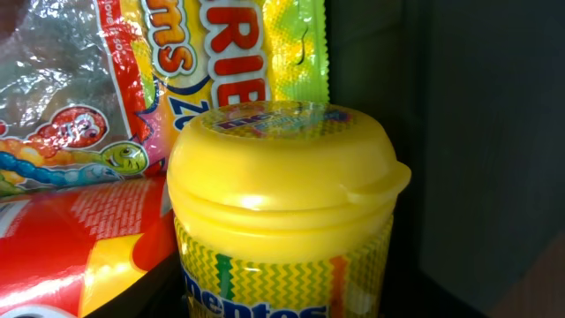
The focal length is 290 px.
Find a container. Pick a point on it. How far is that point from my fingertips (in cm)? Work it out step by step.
Where the fingertips would meet: pixel (279, 263), depth ≈ 9.5 cm
Container: pixel (287, 177), depth ≈ 5.8 cm
Ahead = object depth - fingertip depth = 5.8 - 9.5 = -3.7 cm
Right of the fingertips ≈ 0.2 cm
Down from the fingertips ≈ -3.1 cm
Straight-line distance = √(ahead² + right² + down²) = √((-3.7)² + 0.2² + (-3.1)²) = 4.8 cm
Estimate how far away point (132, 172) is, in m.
0.119
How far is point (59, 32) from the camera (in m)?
0.099
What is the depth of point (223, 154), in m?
0.062
